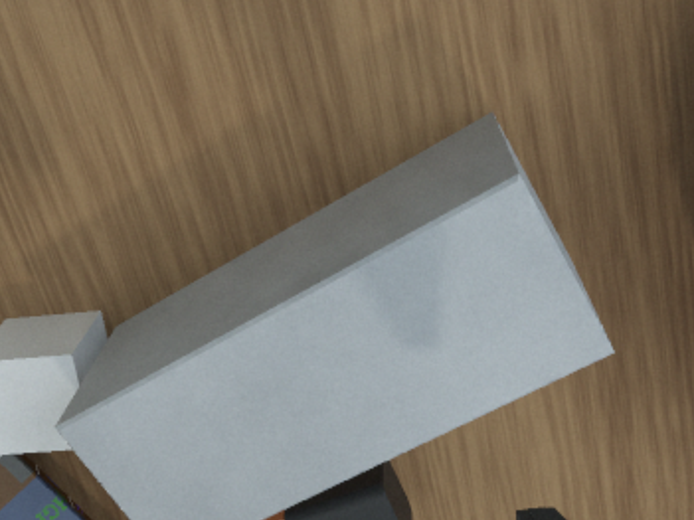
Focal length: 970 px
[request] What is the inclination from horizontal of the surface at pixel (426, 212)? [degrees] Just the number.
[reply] 89
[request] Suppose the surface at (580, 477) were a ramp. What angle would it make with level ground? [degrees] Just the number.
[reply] 0
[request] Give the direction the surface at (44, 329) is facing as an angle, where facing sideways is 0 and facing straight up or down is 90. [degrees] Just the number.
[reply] 0
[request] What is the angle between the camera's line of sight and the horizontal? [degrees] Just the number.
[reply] 69
